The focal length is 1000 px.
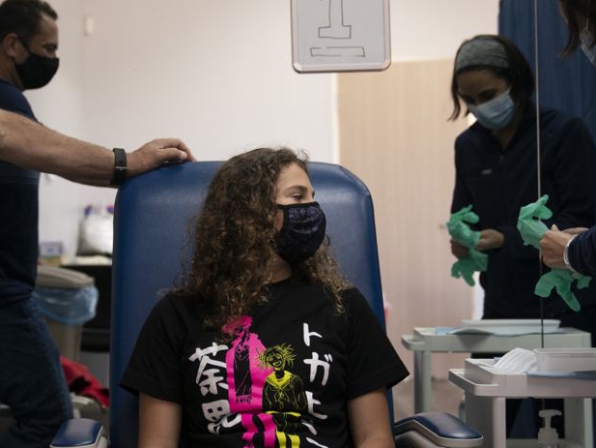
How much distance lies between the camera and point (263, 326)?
1.68 m

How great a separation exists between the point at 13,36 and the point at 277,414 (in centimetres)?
136

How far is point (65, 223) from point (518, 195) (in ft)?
9.92

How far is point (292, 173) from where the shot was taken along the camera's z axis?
5.79ft

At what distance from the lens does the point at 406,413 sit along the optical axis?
4.44 m

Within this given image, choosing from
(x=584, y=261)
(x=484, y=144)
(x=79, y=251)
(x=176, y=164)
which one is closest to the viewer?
(x=584, y=261)

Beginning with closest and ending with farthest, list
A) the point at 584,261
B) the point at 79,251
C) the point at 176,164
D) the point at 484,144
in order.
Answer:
1. the point at 584,261
2. the point at 176,164
3. the point at 484,144
4. the point at 79,251

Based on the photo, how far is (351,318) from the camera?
1732mm

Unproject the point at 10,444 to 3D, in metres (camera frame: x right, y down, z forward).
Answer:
(-0.69, 0.53, 2.38)

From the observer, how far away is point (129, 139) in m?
5.72

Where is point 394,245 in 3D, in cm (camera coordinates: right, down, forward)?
(53, 12, 556)

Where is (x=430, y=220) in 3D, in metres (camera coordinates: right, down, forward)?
(0.72, -0.02, 5.57)

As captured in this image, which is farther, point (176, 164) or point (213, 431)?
point (176, 164)

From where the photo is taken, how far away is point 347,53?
208 cm

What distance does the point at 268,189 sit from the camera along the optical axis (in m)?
1.74

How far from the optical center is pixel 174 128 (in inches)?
227

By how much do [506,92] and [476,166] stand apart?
0.86 feet

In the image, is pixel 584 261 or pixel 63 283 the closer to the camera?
pixel 584 261

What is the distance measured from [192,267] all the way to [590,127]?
174cm

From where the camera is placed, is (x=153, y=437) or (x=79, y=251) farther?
(x=79, y=251)

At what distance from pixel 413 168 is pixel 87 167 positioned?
3826 mm

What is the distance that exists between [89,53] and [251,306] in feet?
14.2

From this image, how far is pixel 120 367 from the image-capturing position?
1794 millimetres
